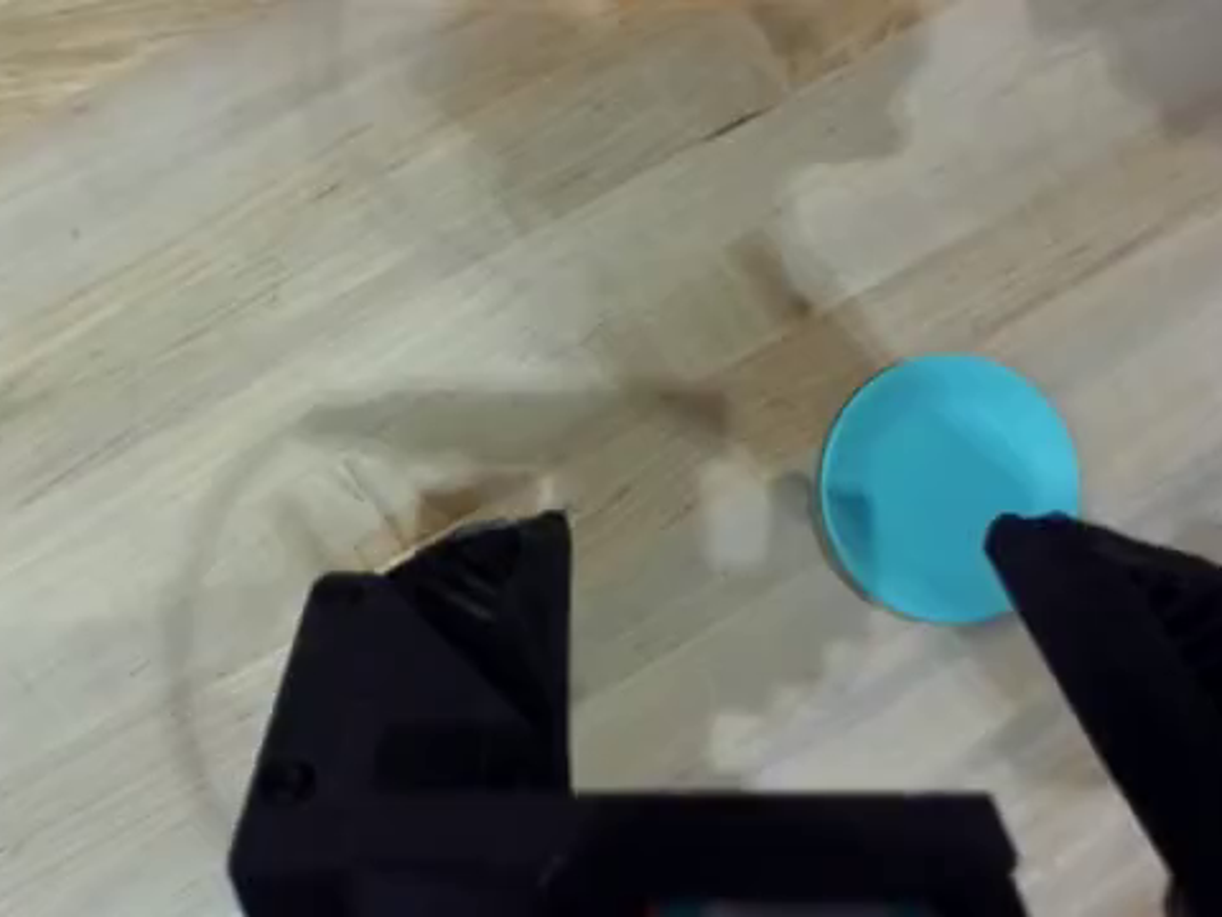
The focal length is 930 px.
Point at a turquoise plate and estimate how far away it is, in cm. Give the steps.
Pixel: (940, 480)
Endpoints: (863, 597), (1021, 375)
Apparent span = sqrt((1021 - 863)**2 + (597 - 375)**2) = 272 px
Real span ~ 11.9 cm
Depth = focal length * real span / apparent span = 930 * 11.9 / 272 = 40.7 cm
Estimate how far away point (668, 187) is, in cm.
40.0
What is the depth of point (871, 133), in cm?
40.9
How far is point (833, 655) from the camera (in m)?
0.398
